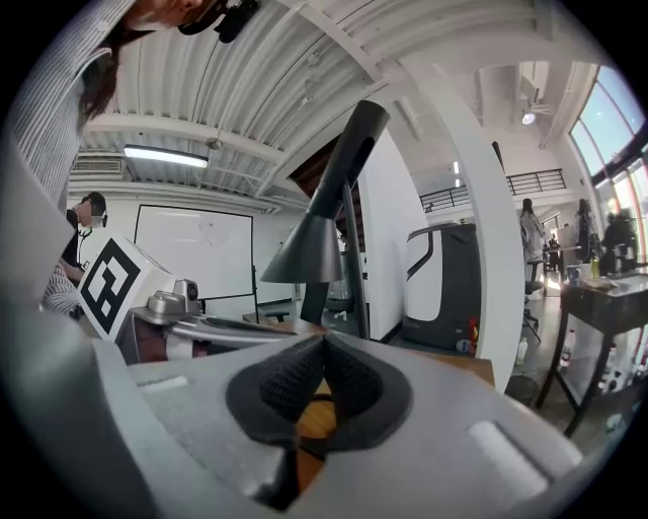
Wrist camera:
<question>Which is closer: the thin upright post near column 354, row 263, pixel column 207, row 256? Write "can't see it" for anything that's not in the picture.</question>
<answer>The thin upright post near column 354, row 263</answer>
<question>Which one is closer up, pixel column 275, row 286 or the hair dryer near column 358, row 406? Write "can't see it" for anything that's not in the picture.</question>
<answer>can't see it</answer>
